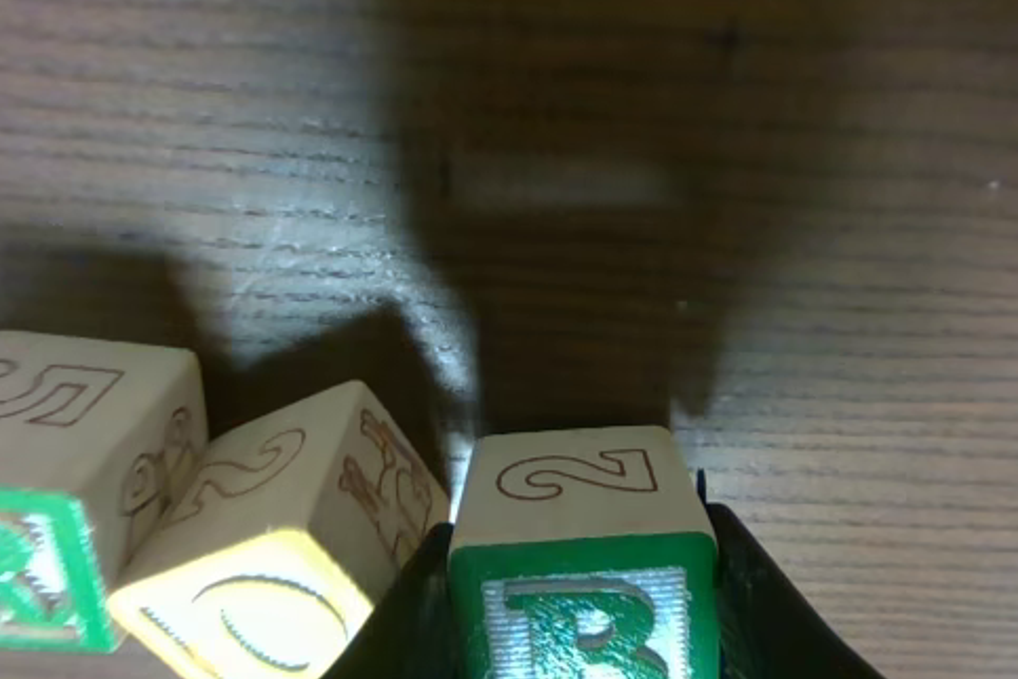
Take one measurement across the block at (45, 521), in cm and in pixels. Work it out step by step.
True span ≈ 4.1 cm
Endpoints: (40, 647), (54, 335)
Span in the image = √((54 − 40)² + (647 − 335)²) = 312 px
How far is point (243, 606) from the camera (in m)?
0.084
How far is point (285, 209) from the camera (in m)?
0.091
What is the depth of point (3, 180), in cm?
8.8
